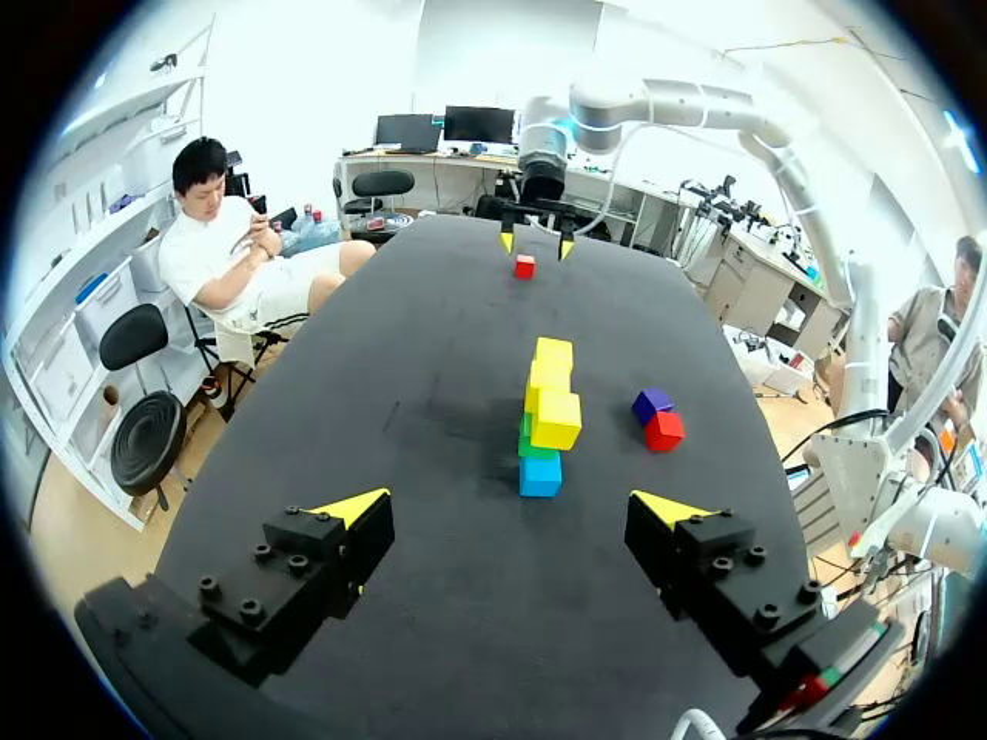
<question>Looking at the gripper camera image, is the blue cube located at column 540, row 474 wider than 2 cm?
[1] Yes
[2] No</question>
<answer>[1]</answer>
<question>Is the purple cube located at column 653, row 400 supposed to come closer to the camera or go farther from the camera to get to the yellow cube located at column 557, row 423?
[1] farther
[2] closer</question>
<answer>[2]</answer>
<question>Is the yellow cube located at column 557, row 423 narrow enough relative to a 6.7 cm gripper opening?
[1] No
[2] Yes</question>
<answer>[2]</answer>
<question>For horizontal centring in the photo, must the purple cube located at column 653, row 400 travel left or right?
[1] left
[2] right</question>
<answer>[1]</answer>
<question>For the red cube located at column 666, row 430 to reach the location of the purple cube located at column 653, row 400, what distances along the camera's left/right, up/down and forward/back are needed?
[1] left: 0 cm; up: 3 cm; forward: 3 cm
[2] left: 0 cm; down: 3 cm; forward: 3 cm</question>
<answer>[1]</answer>
